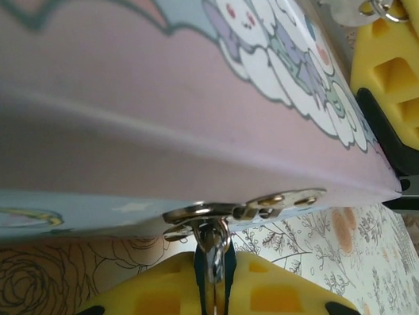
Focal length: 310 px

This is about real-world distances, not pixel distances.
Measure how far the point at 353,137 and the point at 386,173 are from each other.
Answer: 0.030 meters
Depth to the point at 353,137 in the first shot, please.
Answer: 0.085 meters
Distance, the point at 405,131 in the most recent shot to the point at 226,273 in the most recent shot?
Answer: 0.074 meters
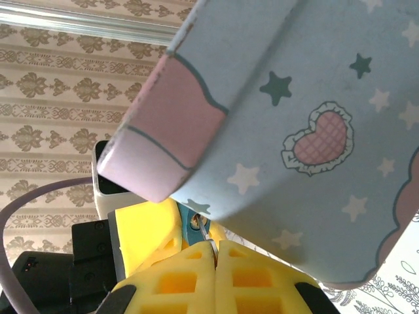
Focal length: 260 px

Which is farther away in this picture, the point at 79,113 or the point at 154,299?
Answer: The point at 79,113
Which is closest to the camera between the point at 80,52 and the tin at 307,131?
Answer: The tin at 307,131
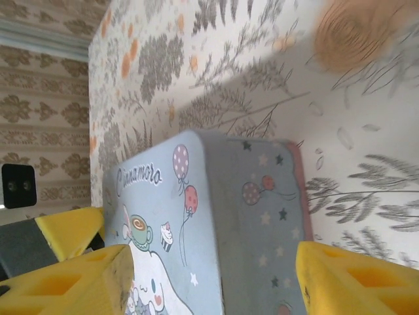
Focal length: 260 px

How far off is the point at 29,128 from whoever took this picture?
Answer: 0.636 meters
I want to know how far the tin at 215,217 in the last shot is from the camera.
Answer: 0.107 meters
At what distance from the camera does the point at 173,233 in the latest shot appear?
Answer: 0.133 meters
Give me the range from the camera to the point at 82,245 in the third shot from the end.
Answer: 0.093 meters
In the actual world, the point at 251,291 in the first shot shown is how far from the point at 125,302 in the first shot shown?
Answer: 0.028 meters
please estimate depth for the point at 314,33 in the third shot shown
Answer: 0.151 meters
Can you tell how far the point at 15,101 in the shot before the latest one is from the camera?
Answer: 0.655 meters
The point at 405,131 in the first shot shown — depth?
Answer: 0.100 meters
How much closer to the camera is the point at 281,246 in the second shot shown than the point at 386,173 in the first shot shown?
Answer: 0.028 meters
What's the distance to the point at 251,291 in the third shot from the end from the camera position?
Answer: 0.069 meters
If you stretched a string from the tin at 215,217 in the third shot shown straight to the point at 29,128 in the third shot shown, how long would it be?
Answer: 0.706 meters
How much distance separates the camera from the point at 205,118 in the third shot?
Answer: 0.240 meters
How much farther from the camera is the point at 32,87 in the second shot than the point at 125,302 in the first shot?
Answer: 0.599 meters
